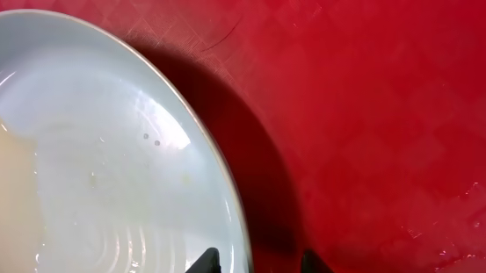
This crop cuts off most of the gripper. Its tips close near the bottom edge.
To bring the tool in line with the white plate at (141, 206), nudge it left.
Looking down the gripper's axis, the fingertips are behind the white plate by 23 mm.
